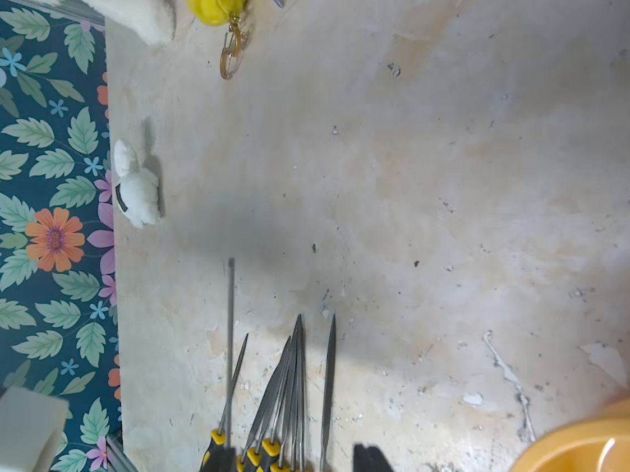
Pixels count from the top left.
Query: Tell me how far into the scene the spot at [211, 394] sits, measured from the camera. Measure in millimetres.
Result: 399 millimetres
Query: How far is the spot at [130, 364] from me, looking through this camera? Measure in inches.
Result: 22.7 inches
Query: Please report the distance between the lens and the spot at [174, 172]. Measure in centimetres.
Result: 45.0 centimetres
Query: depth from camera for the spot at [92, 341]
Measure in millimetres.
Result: 681 millimetres
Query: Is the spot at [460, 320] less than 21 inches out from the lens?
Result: yes
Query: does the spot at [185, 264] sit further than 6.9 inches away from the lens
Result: yes
